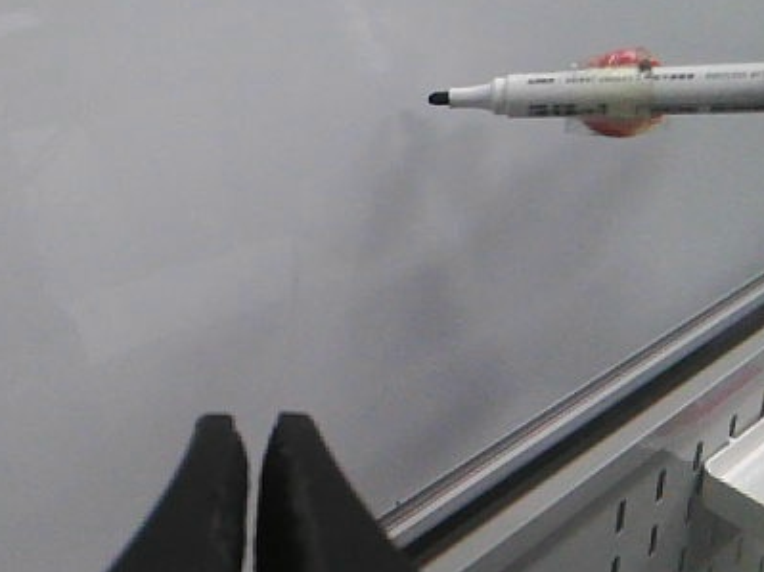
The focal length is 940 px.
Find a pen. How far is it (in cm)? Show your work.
Pixel: (642, 90)
Edges: (618, 68), (619, 118)
Size in pixels = sqrt((619 - 618)**2 + (118 - 68)**2) = 50 px
Actual size ~ 1.5 cm
Distance = focal length * actual size / size in pixels = 940 * 1.5 / 50 = 28.2 cm
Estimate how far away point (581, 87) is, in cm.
30.1
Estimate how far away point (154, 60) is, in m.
0.262
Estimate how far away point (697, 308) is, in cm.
51.1
